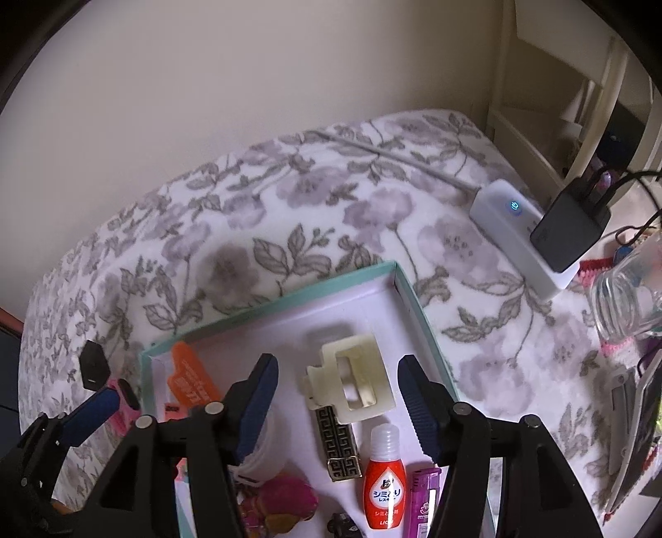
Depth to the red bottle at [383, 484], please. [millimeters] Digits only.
120

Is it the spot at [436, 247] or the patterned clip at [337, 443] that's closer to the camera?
patterned clip at [337, 443]

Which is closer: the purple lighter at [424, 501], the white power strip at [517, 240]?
purple lighter

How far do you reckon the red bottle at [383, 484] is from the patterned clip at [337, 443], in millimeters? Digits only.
40

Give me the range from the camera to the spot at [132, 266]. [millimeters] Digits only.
257

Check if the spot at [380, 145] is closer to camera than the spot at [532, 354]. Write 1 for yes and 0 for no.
0

